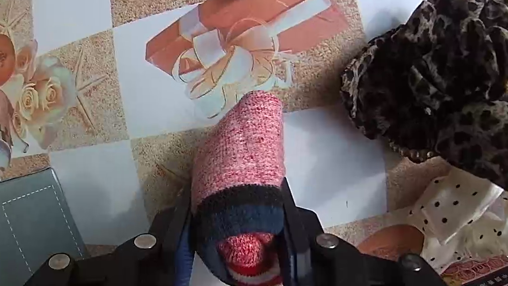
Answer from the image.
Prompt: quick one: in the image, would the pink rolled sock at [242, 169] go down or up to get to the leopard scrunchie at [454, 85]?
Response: up

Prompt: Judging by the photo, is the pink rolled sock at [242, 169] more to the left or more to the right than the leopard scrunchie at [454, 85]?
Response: left

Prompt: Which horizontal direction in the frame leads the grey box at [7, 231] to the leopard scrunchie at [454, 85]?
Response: right

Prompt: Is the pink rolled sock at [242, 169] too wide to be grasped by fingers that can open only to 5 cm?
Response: Nope.

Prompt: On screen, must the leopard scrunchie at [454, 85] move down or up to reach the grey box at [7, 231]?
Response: down

